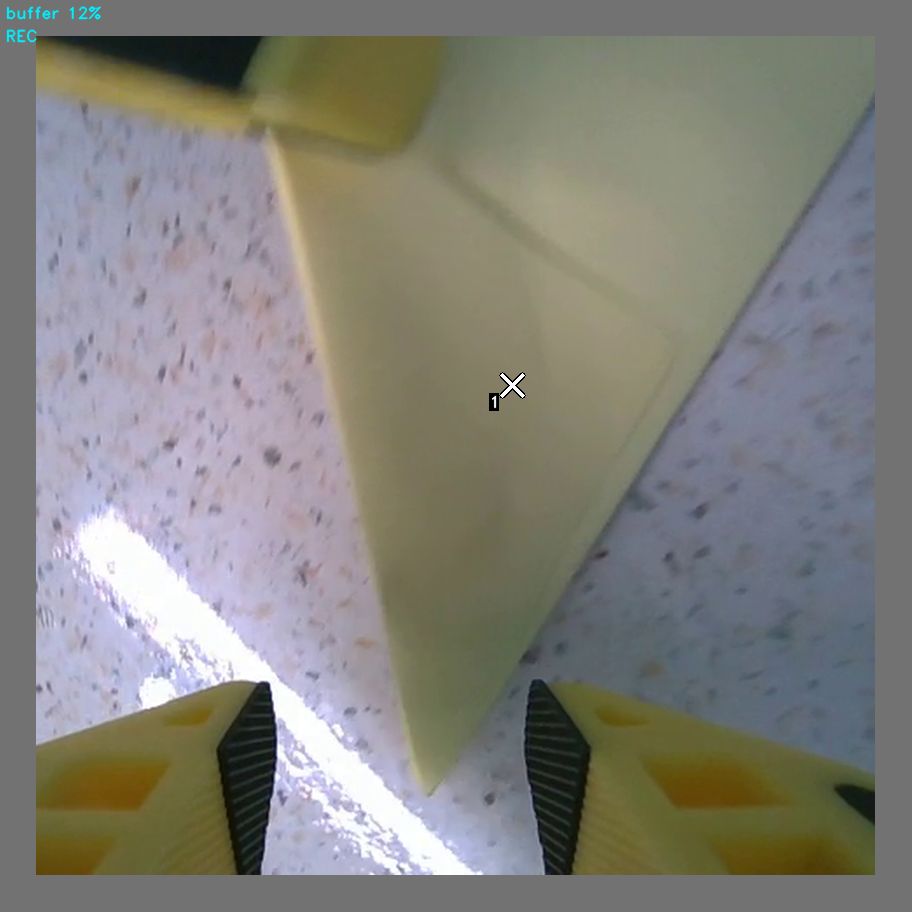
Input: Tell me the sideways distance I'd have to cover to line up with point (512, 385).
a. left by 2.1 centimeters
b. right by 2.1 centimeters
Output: b
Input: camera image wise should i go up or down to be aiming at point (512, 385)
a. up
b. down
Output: a
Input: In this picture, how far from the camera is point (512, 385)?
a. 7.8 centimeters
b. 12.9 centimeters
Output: b
